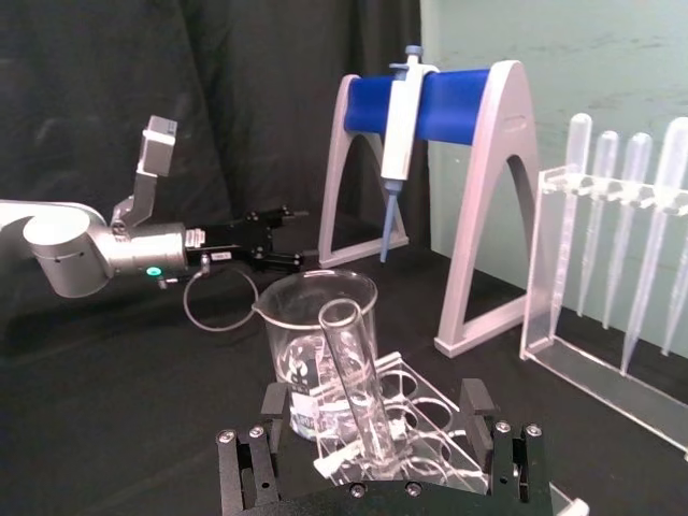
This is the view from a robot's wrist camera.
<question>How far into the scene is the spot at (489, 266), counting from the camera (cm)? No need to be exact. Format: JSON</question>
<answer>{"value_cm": 98}</answer>
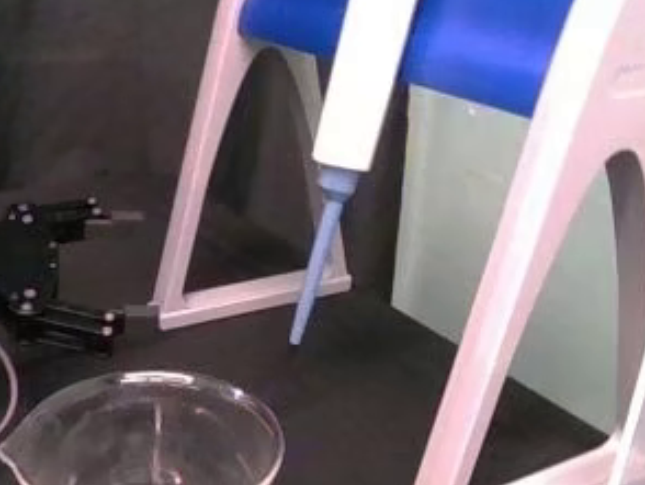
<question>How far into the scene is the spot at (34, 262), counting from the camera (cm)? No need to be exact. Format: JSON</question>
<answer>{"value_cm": 44}</answer>
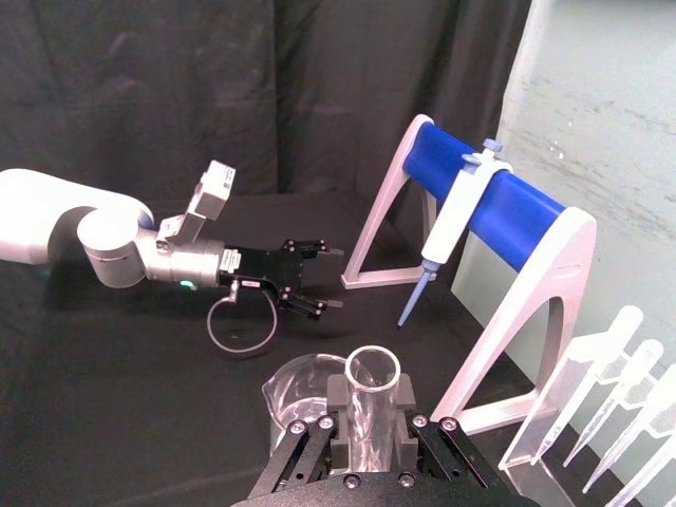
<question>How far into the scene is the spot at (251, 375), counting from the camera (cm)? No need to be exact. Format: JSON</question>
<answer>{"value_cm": 50}</answer>
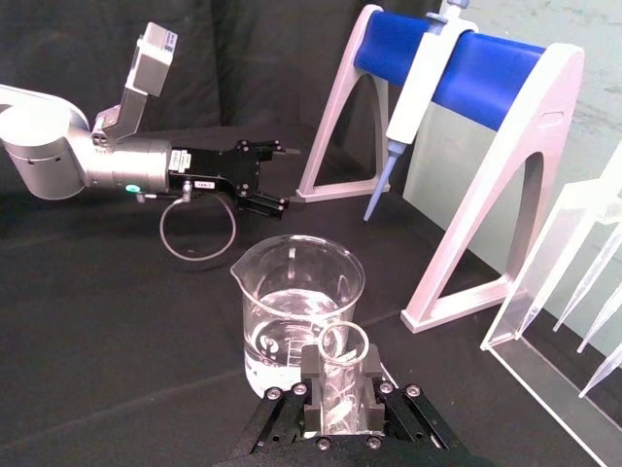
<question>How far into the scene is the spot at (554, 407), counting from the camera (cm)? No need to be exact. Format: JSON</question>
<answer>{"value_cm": 34}</answer>
